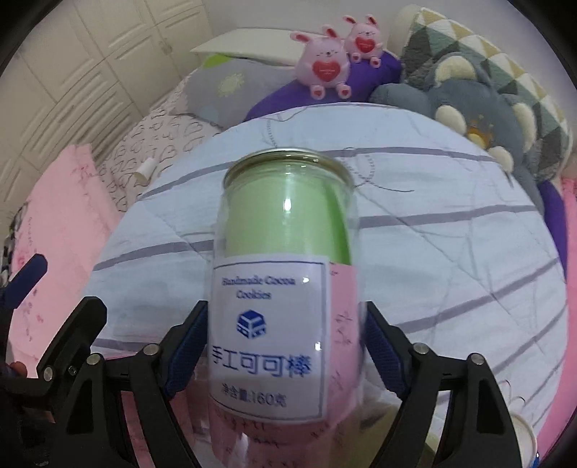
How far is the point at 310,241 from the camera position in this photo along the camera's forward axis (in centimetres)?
8.5

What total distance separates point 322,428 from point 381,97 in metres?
0.658

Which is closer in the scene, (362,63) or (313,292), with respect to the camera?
(313,292)

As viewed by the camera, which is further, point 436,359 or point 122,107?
point 122,107

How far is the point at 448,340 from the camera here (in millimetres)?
112

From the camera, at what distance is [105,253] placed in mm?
161

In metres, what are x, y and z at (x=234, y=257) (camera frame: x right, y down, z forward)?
(-0.020, 0.004, 0.088)

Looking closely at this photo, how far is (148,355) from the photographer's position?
2.66 inches

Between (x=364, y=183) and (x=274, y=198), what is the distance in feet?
0.305

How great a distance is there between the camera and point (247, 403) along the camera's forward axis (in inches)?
2.64

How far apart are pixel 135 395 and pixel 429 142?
0.263 m

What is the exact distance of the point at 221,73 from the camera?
683mm

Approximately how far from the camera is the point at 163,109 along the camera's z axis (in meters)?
0.885

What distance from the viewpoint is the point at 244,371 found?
0.233 ft

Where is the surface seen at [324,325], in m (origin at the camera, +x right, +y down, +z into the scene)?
(0.014, 0.028, 0.076)

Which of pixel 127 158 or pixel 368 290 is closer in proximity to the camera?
pixel 368 290

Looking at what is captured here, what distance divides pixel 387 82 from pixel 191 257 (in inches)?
27.08

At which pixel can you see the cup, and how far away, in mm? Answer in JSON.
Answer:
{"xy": [281, 259], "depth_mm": 81}
